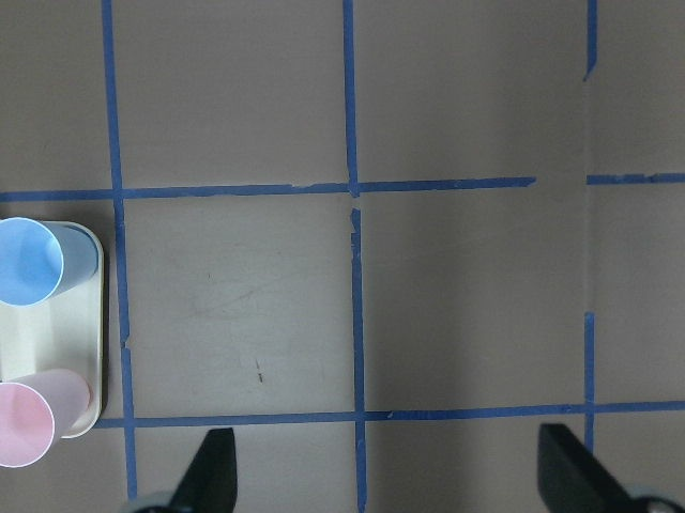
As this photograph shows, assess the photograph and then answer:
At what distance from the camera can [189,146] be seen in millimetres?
503

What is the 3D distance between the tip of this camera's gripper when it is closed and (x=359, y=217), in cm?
36.2

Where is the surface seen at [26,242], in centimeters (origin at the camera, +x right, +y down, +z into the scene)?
(-30.5, -1.6, 47.4)

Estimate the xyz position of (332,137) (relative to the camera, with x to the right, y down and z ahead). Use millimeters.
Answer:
(-13, -123, 503)

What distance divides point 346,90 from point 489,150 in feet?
0.516

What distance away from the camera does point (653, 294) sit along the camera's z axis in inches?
20.25

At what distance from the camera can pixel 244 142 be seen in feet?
1.650

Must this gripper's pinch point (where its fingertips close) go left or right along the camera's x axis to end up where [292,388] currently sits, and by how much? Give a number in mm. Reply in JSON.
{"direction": "left", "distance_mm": 68}

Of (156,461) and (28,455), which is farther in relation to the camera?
(156,461)

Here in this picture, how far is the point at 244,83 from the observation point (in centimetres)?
49.9

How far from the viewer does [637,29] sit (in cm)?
49.7

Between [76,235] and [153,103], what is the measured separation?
152 mm

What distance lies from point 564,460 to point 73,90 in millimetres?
545

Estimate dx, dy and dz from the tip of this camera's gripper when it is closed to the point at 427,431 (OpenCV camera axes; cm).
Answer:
(7.4, 12.5, 36.2)

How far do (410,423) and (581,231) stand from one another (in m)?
0.267

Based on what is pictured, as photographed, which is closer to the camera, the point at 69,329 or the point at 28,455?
the point at 28,455

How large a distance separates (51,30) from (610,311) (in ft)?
2.089

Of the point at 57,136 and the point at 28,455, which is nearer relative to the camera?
the point at 28,455

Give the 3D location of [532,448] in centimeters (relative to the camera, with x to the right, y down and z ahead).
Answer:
(19.7, 20.1, 52.4)

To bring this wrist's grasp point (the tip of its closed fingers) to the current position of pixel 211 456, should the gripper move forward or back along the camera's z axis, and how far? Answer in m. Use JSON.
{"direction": "back", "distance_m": 0.033}

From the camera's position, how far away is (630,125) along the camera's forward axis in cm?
50.3

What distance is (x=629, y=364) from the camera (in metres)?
0.519

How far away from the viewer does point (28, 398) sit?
50.5cm

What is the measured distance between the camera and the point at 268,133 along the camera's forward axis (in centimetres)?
50.2

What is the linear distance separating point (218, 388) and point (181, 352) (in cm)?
5.4
